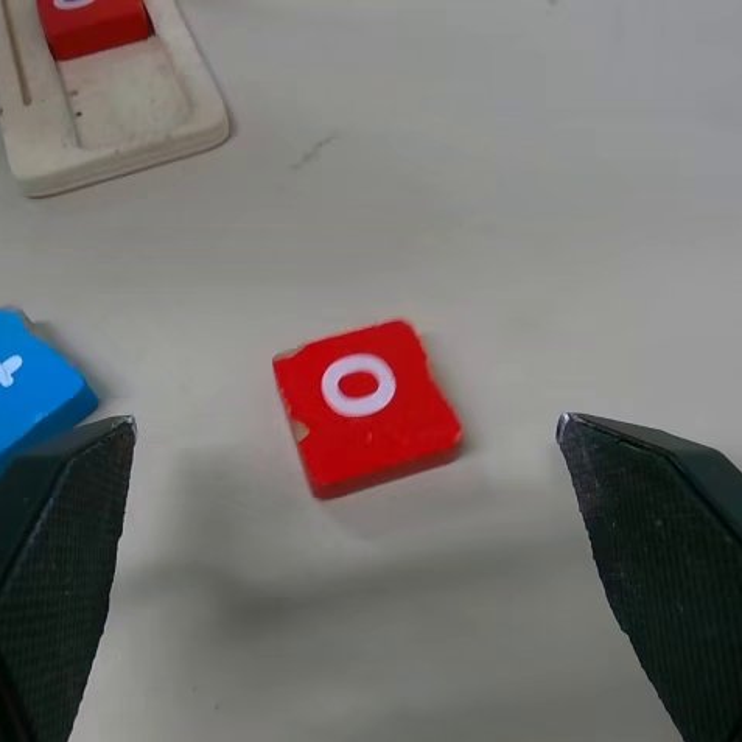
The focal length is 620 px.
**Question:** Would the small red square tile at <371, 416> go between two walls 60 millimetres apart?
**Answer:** yes

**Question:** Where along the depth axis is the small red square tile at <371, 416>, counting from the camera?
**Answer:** roughly 11.8 centimetres

